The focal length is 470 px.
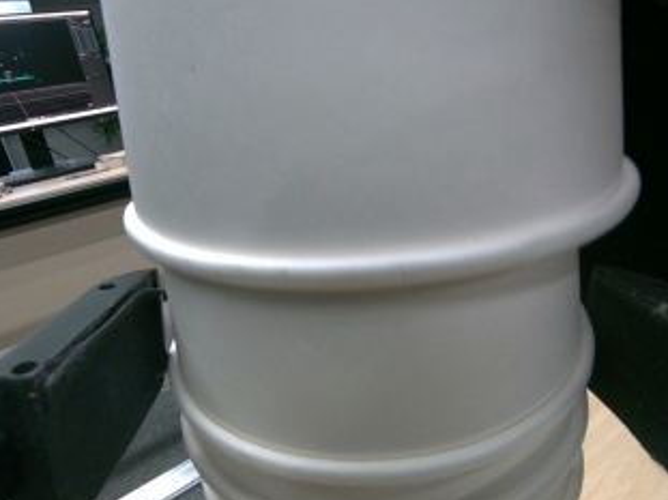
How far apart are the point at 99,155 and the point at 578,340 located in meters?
1.932

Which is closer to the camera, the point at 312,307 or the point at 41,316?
the point at 312,307

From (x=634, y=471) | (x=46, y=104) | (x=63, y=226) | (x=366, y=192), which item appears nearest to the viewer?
(x=366, y=192)

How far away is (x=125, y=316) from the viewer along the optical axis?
8.1cm

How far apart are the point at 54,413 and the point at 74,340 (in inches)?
0.45

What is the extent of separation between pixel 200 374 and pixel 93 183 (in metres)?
0.981

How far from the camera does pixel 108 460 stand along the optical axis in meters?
0.076

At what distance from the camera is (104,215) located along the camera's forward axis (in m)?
1.273

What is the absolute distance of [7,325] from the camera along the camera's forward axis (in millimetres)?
1195

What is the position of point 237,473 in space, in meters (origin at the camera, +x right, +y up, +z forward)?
(-0.014, -0.032, 0.066)

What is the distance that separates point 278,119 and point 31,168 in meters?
1.871

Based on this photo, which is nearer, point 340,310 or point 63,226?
point 340,310

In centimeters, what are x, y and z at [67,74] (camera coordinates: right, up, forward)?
(-87.1, 57.6, 152.1)

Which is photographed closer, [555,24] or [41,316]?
[555,24]

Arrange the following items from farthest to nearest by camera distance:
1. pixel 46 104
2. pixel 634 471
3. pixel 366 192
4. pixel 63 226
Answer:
pixel 46 104, pixel 63 226, pixel 634 471, pixel 366 192

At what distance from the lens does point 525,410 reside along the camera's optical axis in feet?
0.206

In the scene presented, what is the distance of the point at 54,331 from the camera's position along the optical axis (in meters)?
0.073

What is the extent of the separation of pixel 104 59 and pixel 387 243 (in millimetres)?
1827

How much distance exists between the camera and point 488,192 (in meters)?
0.049

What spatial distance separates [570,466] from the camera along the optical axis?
0.241ft

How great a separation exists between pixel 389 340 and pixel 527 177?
0.077 feet

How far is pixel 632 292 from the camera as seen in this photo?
79mm

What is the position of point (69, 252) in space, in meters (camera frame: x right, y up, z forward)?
(-0.707, -0.006, 1.244)
